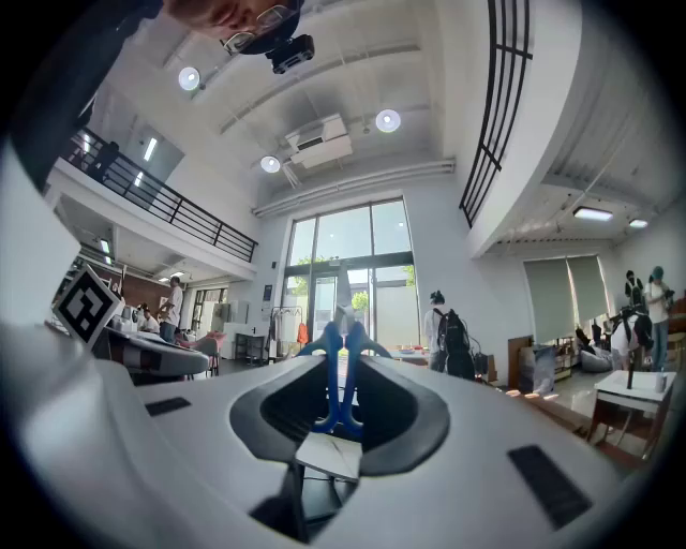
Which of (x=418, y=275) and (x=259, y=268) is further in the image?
(x=259, y=268)

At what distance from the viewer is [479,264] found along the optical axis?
9.213ft

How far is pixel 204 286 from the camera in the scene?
584.5 centimetres

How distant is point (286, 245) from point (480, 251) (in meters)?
5.067

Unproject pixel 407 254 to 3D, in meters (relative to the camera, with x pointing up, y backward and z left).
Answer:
(0.477, -3.690, -1.502)

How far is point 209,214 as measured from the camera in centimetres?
354.1

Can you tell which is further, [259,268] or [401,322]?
[259,268]

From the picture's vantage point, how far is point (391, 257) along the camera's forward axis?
381.9 centimetres

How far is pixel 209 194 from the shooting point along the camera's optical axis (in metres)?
3.588

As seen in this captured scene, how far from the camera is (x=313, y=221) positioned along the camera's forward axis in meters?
5.101

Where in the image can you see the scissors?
(341, 387)

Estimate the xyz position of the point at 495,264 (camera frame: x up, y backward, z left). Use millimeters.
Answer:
(217, -2662, -3171)

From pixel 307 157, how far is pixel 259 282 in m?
3.942

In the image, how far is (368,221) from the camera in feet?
14.477

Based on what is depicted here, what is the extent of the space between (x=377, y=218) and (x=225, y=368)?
5.486 m

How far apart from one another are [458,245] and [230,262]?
5.840 metres

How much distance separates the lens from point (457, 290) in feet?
9.395
